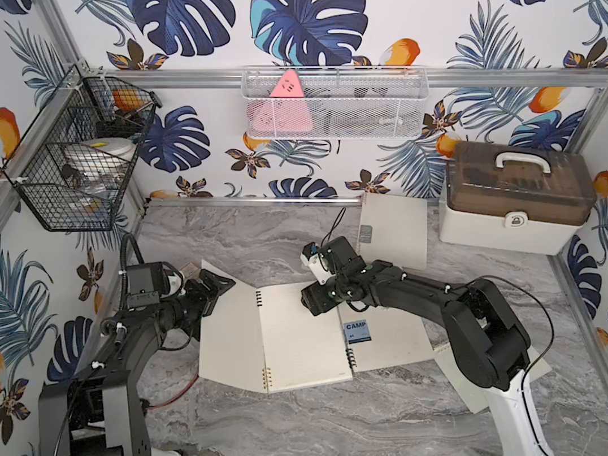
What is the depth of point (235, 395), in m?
0.886
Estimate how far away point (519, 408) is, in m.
0.602
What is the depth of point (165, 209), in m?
1.234
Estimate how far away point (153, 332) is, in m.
0.630
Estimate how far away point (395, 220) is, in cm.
119.2
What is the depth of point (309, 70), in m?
0.955
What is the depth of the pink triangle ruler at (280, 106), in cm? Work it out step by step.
Actual size ≈ 11.4 cm
Opposite edges: (280, 78), (280, 133)
Size in the image = 133 - 78 = 55 px
Focal length ≈ 420 px
Distance from the camera = focal length · actual size / size in the image = 420 · 11.4 / 55 = 87.1 cm
